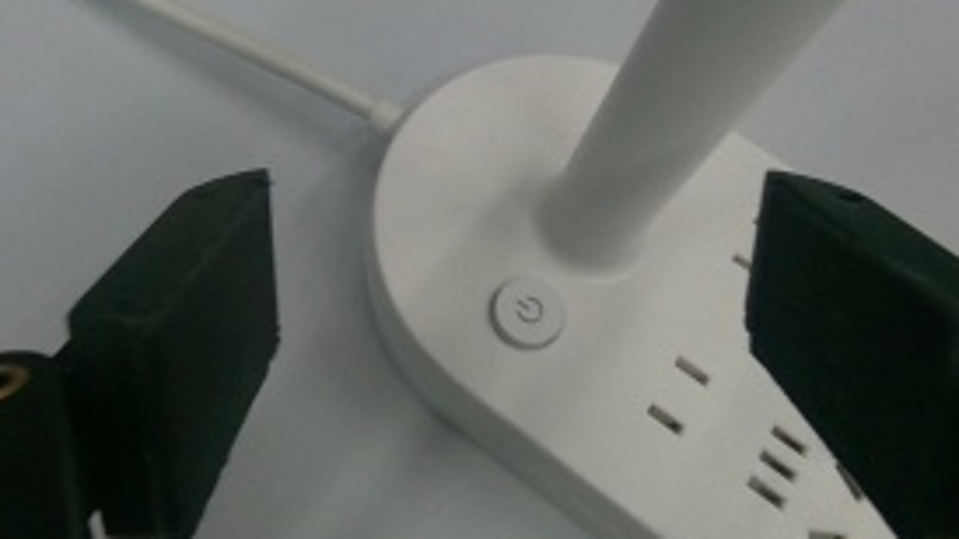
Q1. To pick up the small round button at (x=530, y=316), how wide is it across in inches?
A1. 0.6 inches

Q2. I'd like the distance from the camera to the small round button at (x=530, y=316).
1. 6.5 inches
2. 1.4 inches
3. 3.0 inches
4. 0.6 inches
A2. 1

